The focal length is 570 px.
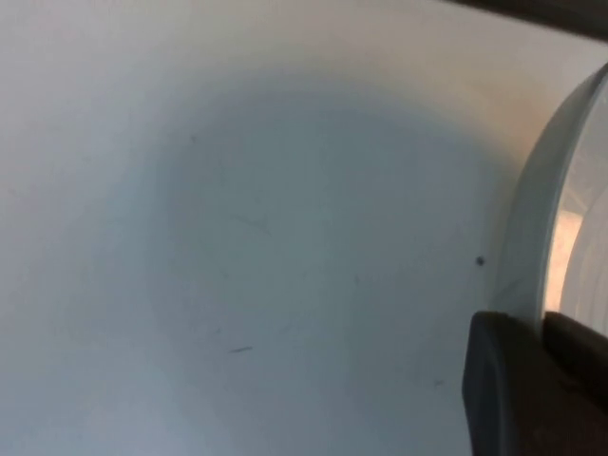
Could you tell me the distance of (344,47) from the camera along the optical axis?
0.194m

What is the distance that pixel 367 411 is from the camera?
171 mm

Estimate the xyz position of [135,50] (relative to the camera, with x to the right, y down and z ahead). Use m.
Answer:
(-0.046, -0.052, 0.164)

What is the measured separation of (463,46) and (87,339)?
16.5 cm

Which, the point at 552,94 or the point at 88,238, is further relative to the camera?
the point at 552,94

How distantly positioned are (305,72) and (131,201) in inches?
2.79

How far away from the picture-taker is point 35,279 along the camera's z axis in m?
0.142

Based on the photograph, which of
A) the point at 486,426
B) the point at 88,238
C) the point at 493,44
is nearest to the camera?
the point at 486,426

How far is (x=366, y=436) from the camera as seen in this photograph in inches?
6.67

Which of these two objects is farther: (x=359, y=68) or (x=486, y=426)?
(x=359, y=68)

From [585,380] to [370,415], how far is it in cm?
9.2

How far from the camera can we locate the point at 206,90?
0.171m

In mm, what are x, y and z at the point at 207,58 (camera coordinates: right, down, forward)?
(-27, -53, 173)

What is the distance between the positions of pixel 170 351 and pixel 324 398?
0.047m

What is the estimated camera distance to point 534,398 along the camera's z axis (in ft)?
0.264

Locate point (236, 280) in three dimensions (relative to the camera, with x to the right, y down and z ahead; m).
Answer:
(-0.018, 0.013, 0.163)

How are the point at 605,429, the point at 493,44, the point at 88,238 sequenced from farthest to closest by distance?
the point at 493,44, the point at 88,238, the point at 605,429

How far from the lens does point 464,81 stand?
0.212 meters

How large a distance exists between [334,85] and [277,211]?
49 mm

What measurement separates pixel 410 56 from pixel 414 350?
0.335 feet

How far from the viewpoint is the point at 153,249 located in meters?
0.156

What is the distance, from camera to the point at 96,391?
14.4 cm

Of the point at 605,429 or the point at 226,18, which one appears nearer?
the point at 605,429
